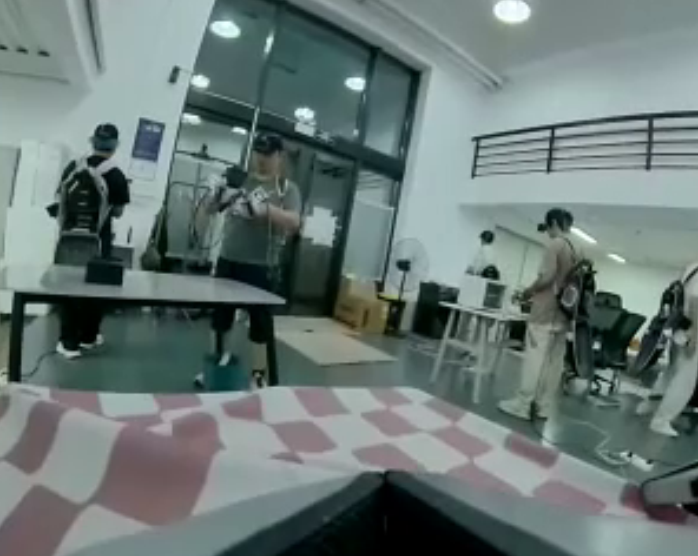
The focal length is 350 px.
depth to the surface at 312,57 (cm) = 480
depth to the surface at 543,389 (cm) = 242
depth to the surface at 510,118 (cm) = 555
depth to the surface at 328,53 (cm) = 492
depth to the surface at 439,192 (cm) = 588
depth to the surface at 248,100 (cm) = 440
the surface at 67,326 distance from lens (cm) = 220
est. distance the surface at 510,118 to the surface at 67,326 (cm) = 661
